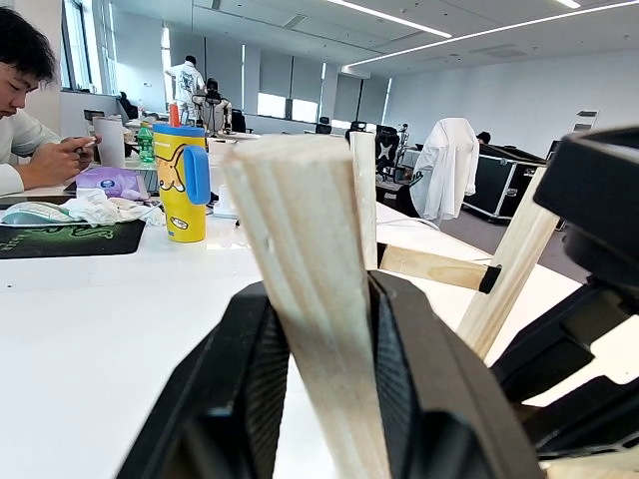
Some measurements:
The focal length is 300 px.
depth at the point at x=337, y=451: 103 millimetres
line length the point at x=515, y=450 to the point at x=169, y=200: 621 millimetres
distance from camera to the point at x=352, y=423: 95 millimetres
